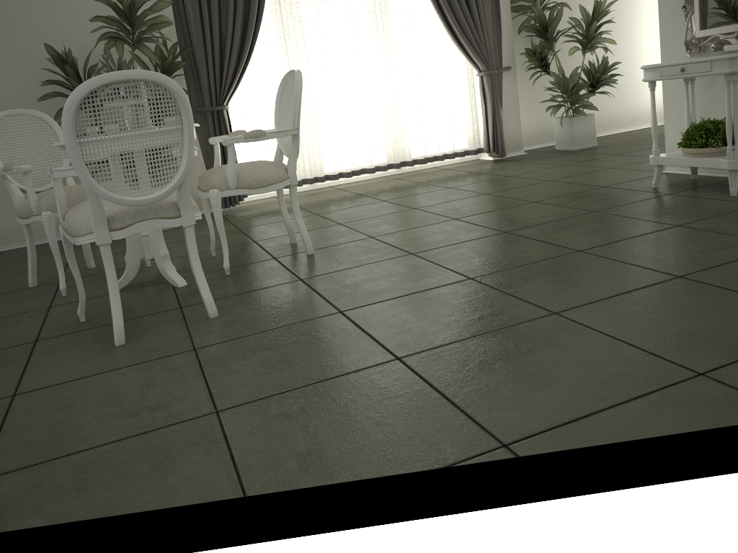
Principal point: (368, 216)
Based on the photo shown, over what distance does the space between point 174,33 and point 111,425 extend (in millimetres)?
4502

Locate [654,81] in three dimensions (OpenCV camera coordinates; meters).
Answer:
(1.83, -0.87, 4.08)

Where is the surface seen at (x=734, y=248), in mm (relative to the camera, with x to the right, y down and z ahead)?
(1563, 136, 2724)

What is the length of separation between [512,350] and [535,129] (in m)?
5.87

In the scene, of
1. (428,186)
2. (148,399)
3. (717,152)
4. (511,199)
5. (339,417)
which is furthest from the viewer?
(428,186)

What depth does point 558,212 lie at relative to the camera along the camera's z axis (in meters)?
3.88

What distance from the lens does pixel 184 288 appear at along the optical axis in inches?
130

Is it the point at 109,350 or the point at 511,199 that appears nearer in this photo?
the point at 109,350

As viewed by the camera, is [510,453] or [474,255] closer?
[510,453]

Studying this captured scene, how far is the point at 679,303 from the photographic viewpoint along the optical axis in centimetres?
220

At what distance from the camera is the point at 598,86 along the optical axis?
22.1 feet

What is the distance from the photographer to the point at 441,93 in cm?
664

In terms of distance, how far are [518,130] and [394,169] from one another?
4.81 ft

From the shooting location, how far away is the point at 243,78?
5.83m

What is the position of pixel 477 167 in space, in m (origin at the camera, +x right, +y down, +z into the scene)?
(1.11, -0.50, 6.51)

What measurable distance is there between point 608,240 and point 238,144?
3.74 metres

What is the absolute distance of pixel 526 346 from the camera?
2.02m

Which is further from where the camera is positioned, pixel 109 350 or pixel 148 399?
pixel 109 350

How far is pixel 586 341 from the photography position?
6.53 feet

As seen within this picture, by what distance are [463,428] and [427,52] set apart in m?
5.41

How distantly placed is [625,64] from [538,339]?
675cm

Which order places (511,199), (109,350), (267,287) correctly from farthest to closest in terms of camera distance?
(511,199) → (267,287) → (109,350)

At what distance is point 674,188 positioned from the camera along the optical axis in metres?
4.13
